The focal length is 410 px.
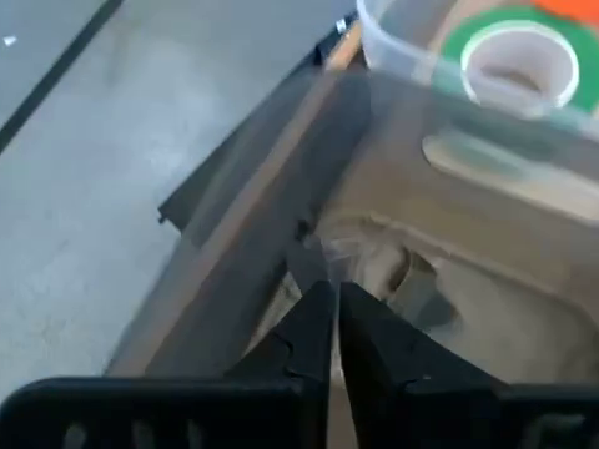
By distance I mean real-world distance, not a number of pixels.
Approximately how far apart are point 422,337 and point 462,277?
101 mm

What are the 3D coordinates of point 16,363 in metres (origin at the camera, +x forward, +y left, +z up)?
(1.065, 0.763, -0.376)

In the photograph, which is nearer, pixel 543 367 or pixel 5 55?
pixel 543 367

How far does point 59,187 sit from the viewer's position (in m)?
1.242

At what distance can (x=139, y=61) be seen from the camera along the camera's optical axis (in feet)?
4.455

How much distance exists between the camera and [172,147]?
48.41 inches

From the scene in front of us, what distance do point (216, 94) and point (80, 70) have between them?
20.60 inches

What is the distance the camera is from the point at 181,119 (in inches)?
49.60

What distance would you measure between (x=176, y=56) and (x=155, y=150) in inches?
13.80

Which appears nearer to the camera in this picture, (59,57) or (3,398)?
(3,398)

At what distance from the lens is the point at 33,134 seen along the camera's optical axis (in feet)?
4.346

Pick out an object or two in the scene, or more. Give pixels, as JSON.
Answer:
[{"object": "green roll", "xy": [522, 61]}]

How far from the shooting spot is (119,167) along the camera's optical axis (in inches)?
48.52

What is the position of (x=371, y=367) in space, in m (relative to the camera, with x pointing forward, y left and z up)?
(0.073, -0.013, -0.026)

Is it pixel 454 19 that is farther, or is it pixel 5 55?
pixel 5 55

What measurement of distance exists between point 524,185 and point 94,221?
123.5 centimetres

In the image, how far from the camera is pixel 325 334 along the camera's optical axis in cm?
7.4

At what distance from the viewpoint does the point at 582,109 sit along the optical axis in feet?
0.504
